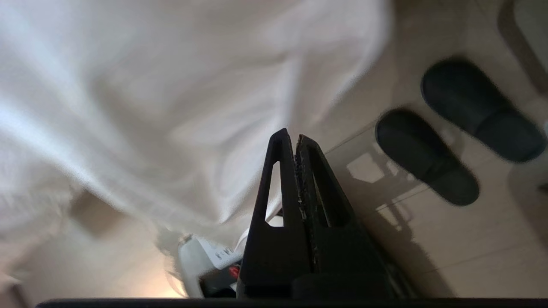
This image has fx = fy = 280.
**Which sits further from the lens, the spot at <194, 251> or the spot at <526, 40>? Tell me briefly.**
The farther one is the spot at <194, 251>.

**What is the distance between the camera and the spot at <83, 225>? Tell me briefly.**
Looks like 126.3 centimetres.

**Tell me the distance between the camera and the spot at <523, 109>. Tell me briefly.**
Roughly 57.4 centimetres.

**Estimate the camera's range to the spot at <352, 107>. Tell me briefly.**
69.5 centimetres.

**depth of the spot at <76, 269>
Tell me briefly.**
The spot at <76, 269> sits about 140.7 centimetres away.

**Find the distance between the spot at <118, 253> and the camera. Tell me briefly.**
Close to 122.9 centimetres.

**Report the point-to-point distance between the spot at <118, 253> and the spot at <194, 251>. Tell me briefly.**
Straight line: 74.0 centimetres.

